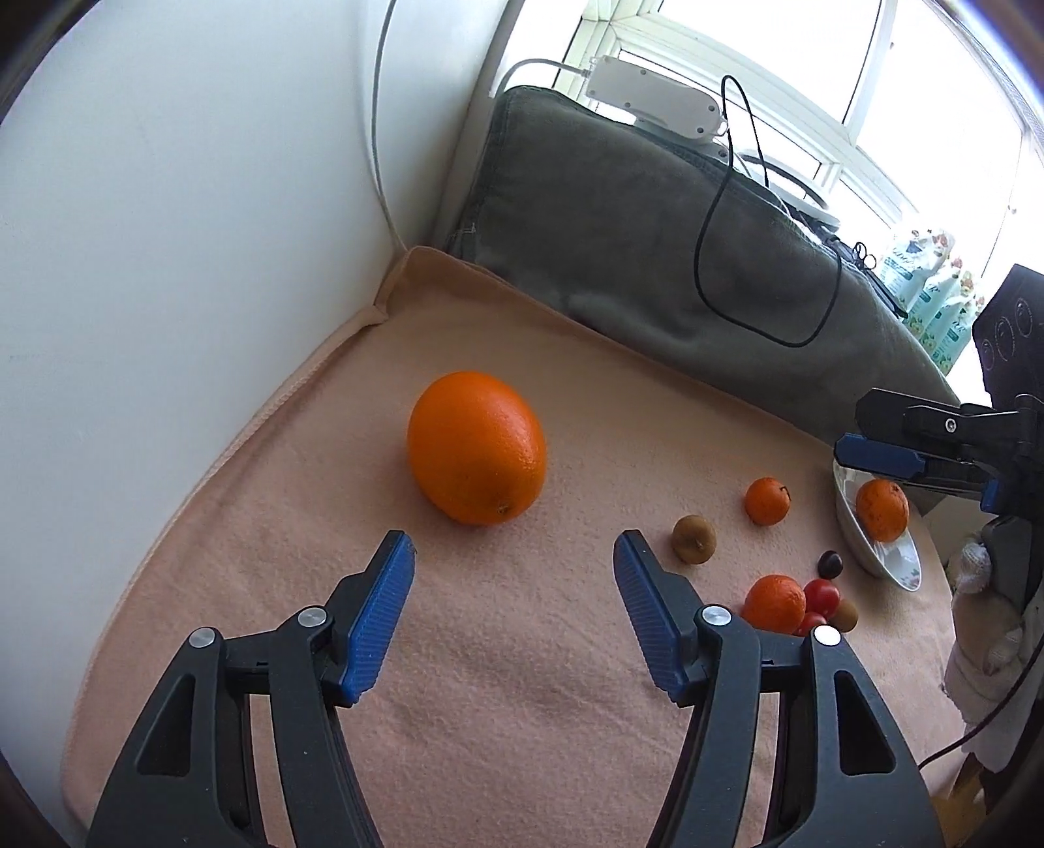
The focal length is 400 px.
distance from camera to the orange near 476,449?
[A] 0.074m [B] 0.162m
B
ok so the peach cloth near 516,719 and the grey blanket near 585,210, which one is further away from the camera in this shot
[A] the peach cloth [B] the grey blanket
B
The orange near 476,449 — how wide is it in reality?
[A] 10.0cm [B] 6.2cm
B
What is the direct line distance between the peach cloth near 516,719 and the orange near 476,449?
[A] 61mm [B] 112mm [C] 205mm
B
